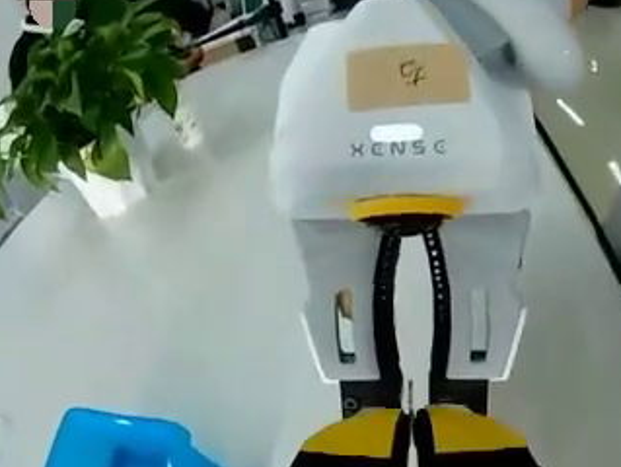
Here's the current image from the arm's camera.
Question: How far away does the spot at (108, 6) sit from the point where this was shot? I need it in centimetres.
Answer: 48.8 centimetres.

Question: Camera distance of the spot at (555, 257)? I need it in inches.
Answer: 9.9 inches.

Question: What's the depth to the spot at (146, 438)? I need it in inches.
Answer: 8.5 inches.

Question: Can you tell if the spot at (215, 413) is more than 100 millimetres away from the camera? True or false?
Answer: True.

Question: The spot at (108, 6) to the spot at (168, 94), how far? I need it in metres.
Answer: 0.174 metres.

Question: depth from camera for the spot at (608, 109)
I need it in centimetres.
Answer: 182.9 centimetres.

